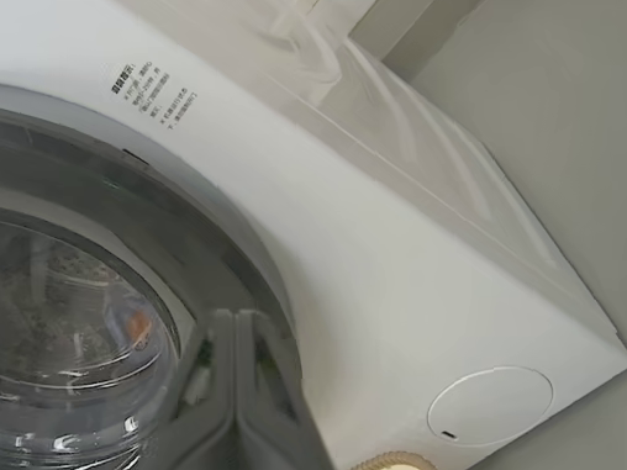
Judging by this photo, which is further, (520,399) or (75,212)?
(520,399)

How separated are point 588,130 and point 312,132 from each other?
1.502ft

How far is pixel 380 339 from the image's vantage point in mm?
476

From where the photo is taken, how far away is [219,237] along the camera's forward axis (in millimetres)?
359

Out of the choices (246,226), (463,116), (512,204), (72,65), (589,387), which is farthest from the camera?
(463,116)

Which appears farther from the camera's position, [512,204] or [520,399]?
[512,204]

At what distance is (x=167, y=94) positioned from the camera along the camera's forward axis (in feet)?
1.143

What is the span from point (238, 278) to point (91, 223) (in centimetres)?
9.6

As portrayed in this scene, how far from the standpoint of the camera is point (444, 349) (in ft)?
1.592

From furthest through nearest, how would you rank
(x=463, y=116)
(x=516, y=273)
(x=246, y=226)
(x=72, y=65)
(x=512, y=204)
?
(x=463, y=116)
(x=512, y=204)
(x=516, y=273)
(x=246, y=226)
(x=72, y=65)

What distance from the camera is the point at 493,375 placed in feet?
1.654

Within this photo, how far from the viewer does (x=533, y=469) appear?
0.561m

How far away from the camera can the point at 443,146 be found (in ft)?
2.072

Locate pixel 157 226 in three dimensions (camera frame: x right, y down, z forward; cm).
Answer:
(-9.1, -0.5, 34.9)

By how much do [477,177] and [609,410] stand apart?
0.231 meters

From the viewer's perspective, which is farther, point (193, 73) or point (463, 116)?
point (463, 116)

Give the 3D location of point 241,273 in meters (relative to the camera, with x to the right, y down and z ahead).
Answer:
(-0.044, 0.024, 0.374)

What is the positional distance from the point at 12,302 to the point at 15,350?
0.060 m

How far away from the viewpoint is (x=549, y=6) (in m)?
0.891

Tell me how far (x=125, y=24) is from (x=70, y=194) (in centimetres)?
10.0

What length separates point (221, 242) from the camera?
0.361 m

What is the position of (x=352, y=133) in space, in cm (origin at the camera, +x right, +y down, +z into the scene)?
(2.7, -7.1, 43.7)

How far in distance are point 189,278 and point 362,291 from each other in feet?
0.438
